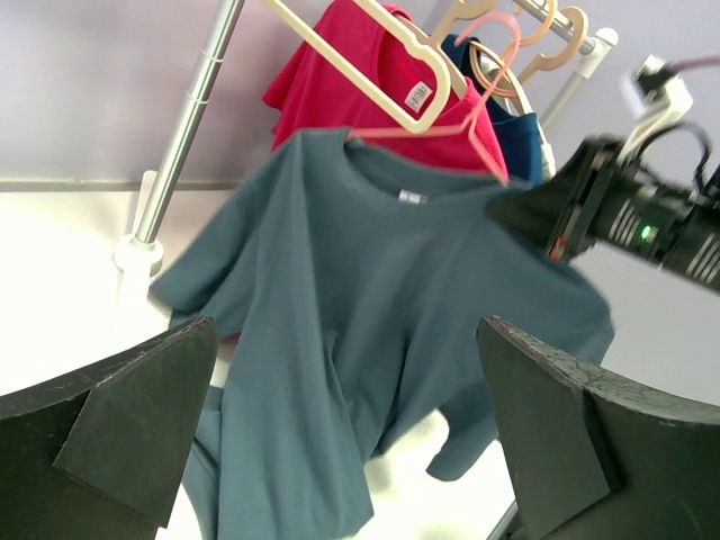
<question>what is distance between point (163, 245) and point (392, 21)
Report lengths in millimetres.</question>
<answer>437</answer>
<question>i need the depth for point (34, 41)
Report lengths in millimetres.</question>
<answer>498</answer>
<question>distance camera point (432, 398)
Report lengths in millimetres.</question>
<answer>476</answer>
